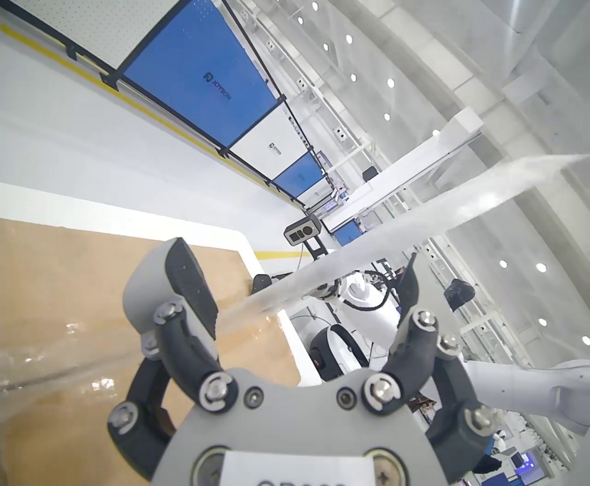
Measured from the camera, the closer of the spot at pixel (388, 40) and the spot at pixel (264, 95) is the spot at pixel (264, 95).
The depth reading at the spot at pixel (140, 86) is 186 cm.
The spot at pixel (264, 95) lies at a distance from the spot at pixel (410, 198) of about 715 cm.
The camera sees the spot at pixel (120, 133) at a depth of 148 cm.
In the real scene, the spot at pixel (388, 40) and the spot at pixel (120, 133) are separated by 912 cm, point to point.
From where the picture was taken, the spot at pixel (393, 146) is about 786 cm away.
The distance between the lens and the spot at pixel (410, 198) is 812 cm.
